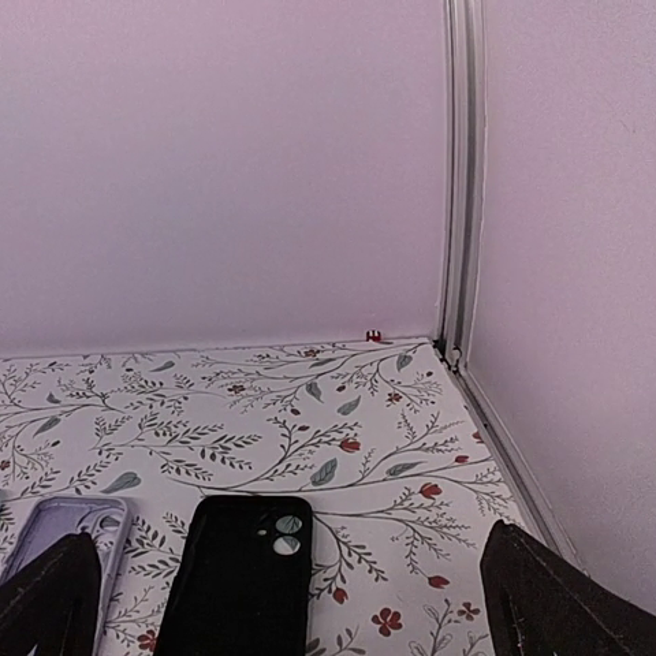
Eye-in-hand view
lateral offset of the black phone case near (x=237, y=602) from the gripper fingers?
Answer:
Left 1 in
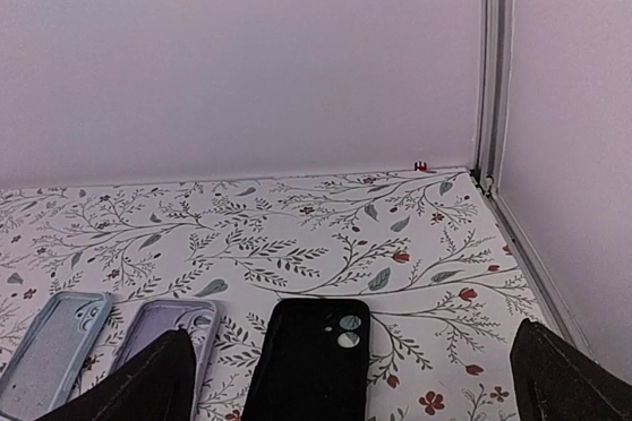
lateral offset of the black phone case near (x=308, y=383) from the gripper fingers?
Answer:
Left 1 in
